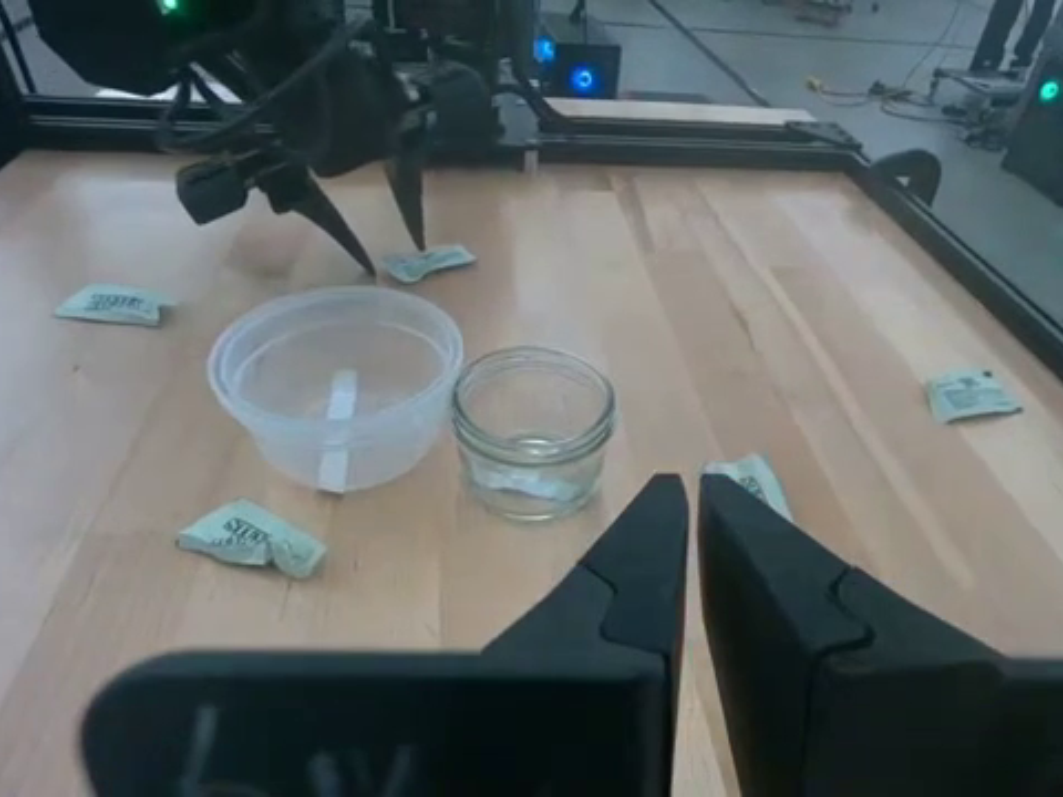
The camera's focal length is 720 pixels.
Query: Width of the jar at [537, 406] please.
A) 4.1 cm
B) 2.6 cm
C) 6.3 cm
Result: C
